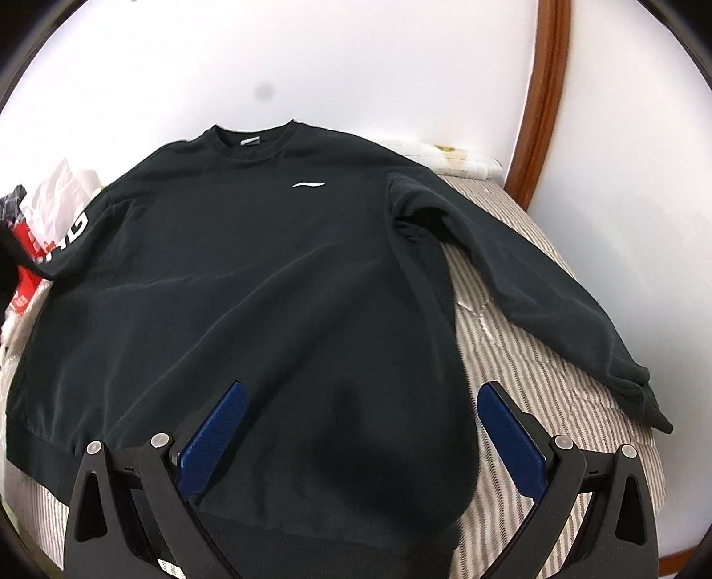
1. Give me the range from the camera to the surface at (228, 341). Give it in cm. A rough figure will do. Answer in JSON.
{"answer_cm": 18}
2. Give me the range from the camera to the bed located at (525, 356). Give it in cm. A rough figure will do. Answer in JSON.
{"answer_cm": 19}
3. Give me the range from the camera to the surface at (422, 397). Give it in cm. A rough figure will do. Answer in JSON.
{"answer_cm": 16}
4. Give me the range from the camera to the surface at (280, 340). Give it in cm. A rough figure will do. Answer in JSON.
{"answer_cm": 19}
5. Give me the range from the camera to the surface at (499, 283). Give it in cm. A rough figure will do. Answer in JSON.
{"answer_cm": 22}
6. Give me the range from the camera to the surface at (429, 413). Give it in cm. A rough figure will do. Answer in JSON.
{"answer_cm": 15}
